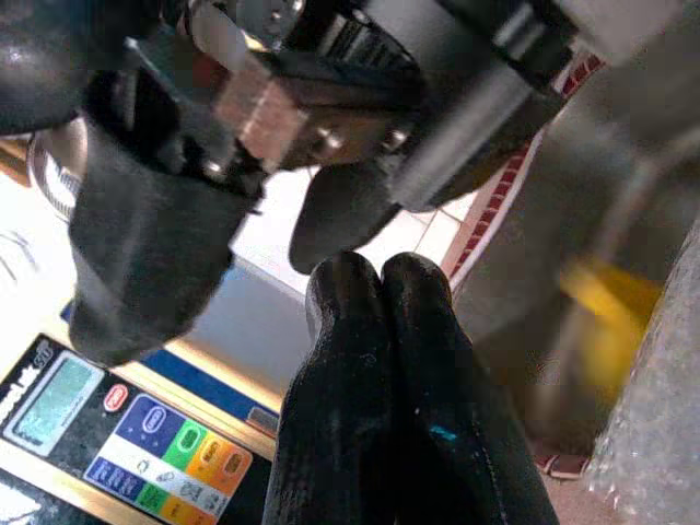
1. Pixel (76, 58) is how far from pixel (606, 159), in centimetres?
57.4 centimetres
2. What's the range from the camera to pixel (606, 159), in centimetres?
51.3 centimetres
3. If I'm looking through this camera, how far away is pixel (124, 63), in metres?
0.064 metres
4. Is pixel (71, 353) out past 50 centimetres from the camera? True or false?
False
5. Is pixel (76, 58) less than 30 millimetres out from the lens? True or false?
False
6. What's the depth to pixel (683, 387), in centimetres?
12.4 centimetres
